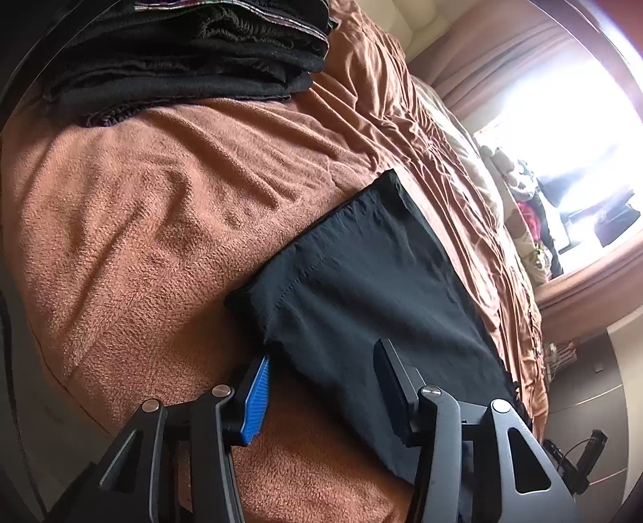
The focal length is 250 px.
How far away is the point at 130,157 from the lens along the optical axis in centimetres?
9.4

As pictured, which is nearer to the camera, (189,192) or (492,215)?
(189,192)

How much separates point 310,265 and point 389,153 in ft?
1.076

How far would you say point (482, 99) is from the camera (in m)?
0.960

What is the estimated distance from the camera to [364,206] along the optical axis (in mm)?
206

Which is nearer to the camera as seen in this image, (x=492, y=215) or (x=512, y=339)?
(x=512, y=339)

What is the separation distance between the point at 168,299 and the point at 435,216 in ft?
1.362

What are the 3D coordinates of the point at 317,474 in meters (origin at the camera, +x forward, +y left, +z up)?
(0.094, 0.003, -0.098)

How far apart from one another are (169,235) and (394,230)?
0.191 meters

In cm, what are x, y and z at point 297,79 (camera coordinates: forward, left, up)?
(21.0, 2.8, 22.3)

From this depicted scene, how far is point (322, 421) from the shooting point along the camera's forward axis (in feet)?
0.366

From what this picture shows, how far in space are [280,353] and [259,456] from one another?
5.0cm

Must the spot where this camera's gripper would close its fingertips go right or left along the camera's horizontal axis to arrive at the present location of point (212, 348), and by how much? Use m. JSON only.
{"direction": "left", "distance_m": 0.047}

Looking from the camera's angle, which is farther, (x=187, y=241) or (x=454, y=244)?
(x=454, y=244)

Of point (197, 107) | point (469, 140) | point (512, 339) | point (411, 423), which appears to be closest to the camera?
point (411, 423)

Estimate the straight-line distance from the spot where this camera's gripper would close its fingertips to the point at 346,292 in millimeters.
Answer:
38

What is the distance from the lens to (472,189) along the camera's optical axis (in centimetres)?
72.1

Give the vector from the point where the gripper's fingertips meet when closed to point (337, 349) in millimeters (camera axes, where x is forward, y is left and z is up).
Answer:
(1, -8, -4)

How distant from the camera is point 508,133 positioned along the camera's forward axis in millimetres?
1067

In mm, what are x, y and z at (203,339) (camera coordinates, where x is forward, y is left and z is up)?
(96, 51, -27)

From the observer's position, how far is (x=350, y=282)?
0.520 feet

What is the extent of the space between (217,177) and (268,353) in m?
0.108

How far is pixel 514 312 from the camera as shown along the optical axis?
506 mm

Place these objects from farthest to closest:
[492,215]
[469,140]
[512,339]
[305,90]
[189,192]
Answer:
[469,140] > [492,215] > [512,339] > [305,90] > [189,192]

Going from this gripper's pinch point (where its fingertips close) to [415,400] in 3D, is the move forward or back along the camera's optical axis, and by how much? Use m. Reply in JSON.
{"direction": "back", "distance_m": 0.058}

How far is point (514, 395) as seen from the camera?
28.1 cm

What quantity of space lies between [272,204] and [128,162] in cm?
9.6
